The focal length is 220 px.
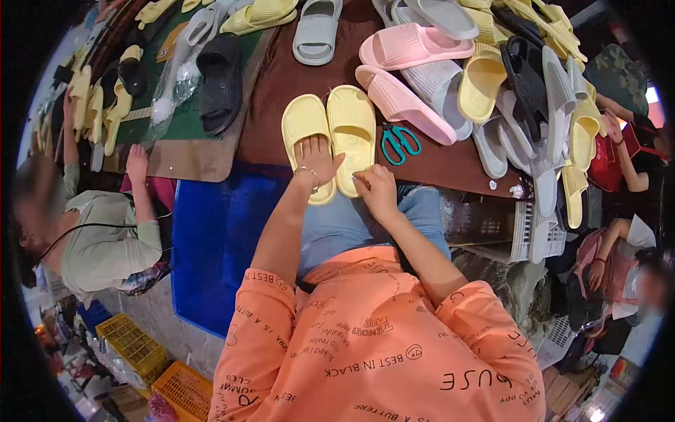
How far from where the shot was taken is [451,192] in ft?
3.050

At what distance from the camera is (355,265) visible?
1.322ft

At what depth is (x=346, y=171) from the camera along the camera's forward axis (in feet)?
1.519

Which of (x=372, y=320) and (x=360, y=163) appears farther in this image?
(x=360, y=163)

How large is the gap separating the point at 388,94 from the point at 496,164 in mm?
343

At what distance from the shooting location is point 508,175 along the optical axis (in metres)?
0.479

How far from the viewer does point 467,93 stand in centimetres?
36.5

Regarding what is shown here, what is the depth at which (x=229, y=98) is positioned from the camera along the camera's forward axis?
0.410 metres

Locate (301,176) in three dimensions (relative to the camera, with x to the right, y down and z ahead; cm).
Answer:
(-7.9, -6.6, 36.8)

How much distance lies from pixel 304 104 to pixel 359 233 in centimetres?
31.6

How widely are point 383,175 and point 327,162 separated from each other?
116 millimetres

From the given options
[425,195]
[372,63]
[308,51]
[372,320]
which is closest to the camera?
[372,320]

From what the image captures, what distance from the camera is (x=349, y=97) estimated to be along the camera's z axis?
0.432 metres

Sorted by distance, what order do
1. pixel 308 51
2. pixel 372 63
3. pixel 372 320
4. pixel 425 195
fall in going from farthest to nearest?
1. pixel 425 195
2. pixel 308 51
3. pixel 372 63
4. pixel 372 320

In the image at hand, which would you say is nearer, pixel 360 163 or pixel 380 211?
pixel 380 211

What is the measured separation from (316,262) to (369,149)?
265 mm

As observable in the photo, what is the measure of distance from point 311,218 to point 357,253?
0.415ft

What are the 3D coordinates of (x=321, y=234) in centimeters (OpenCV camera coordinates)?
(-5.3, 4.2, 45.4)

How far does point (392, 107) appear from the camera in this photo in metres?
0.378

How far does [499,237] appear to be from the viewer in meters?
0.975

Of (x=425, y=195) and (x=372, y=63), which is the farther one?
(x=425, y=195)

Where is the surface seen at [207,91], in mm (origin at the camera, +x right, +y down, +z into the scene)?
(-346, -305, 393)

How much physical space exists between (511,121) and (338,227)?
0.496 metres
